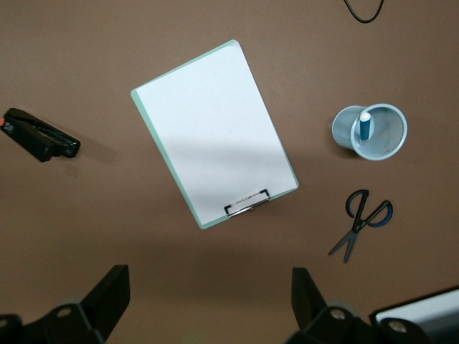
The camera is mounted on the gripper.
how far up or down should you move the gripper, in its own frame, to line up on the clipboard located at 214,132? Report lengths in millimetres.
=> 95 up
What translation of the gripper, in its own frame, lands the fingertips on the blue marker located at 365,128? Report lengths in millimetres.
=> 234 right, then 99 up, then 301 forward
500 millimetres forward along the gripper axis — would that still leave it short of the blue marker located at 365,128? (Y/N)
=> N
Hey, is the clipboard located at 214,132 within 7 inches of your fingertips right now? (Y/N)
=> N
